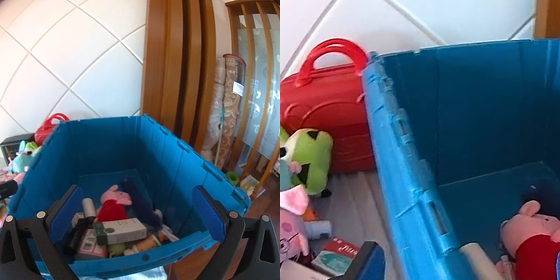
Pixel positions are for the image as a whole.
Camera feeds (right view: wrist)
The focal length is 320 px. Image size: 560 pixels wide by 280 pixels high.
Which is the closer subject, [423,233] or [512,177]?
[423,233]

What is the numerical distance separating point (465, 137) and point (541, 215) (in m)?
0.212

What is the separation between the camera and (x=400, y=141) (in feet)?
0.859

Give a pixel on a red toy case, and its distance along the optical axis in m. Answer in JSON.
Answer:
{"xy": [326, 110], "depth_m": 0.603}

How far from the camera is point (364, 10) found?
674mm

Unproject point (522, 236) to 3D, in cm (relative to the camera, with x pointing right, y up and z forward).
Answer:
(15.1, -14.3, 43.2)

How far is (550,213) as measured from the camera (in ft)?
1.667

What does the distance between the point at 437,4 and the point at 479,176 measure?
41.1 centimetres

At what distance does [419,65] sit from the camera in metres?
0.525

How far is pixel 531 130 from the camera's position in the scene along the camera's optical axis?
0.631m

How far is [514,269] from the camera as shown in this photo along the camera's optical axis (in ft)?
1.399

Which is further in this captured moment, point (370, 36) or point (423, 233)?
point (370, 36)

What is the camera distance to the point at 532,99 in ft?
1.966

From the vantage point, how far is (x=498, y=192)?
1.990ft

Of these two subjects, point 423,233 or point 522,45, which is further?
point 522,45

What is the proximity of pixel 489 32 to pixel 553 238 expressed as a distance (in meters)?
0.547

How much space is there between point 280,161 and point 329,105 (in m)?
0.158

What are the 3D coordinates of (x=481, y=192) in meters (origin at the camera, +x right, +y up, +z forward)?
(0.122, -0.105, 0.612)
